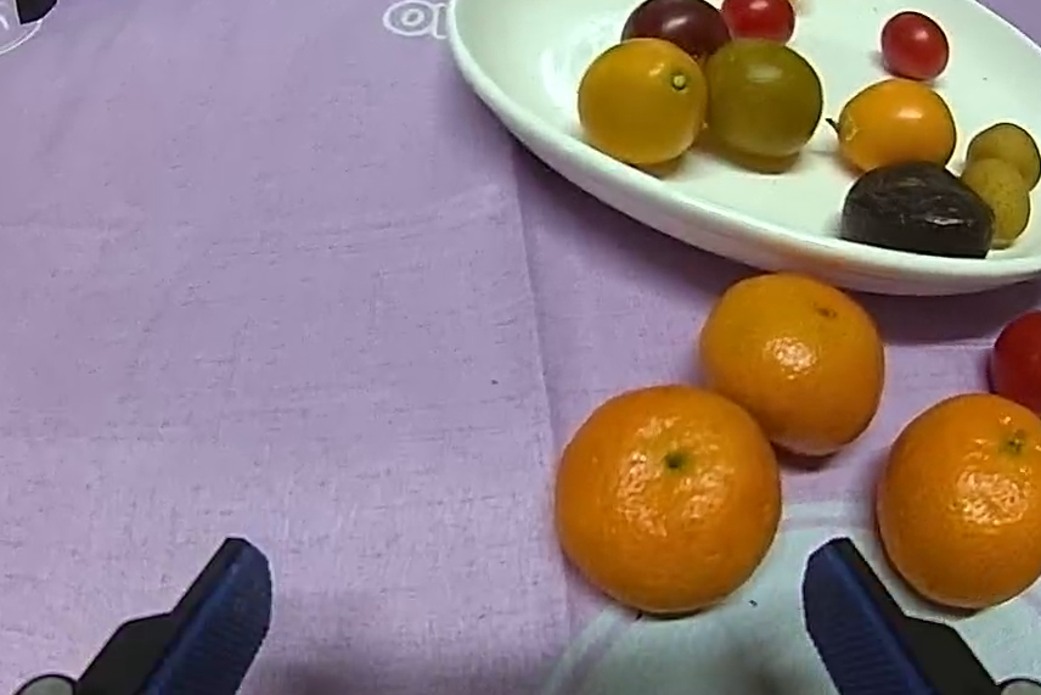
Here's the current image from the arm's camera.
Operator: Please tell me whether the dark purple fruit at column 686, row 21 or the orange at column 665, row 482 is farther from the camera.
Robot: It's the dark purple fruit.
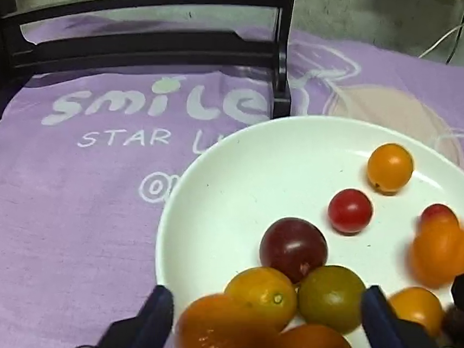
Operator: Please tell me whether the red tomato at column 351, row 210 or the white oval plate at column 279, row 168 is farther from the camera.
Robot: It's the white oval plate.
